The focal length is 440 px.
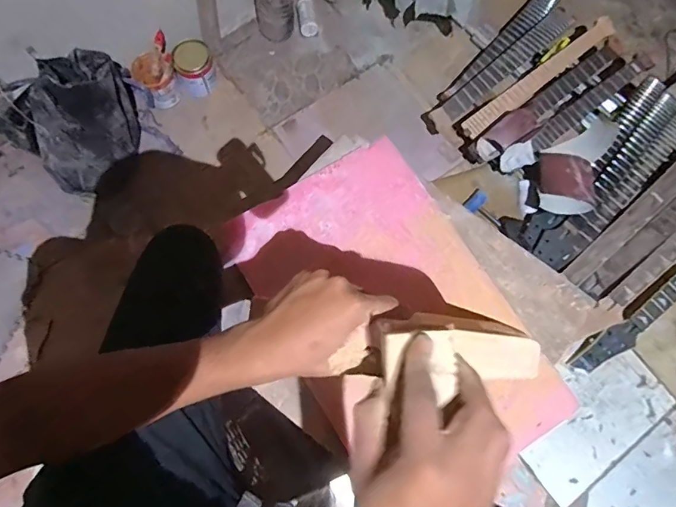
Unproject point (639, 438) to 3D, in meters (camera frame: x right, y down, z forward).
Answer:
(0.712, 0.437, 1.061)

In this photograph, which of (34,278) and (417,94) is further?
(417,94)

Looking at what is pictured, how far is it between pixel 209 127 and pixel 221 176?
0.151m

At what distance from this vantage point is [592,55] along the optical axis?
47.75 inches

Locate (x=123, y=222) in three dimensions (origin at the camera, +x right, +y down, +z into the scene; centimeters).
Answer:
(-57.1, -8.2, 115.3)

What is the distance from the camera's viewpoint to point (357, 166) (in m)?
0.759

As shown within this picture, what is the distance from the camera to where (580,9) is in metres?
1.309

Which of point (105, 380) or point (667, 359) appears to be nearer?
point (105, 380)

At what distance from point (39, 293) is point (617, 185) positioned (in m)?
1.477

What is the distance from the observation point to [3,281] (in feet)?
3.478

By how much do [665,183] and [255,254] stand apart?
1071 mm

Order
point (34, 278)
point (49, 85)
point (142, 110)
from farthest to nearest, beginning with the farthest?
point (142, 110) → point (34, 278) → point (49, 85)

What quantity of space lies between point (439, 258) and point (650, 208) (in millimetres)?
745

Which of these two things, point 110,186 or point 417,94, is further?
point 417,94

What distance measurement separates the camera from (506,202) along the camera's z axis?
1178 mm

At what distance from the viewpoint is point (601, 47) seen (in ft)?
3.962

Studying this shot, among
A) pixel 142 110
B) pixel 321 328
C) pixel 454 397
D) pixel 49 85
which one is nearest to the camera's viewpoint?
pixel 454 397

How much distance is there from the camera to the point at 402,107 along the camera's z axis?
4.141 feet

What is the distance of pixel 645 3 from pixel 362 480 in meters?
1.800

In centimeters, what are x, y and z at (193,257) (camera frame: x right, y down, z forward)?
(-22.8, 0.7, 68.5)

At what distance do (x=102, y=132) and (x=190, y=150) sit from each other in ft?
0.765

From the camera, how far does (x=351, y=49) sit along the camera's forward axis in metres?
1.322

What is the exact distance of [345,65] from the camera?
4.270 ft
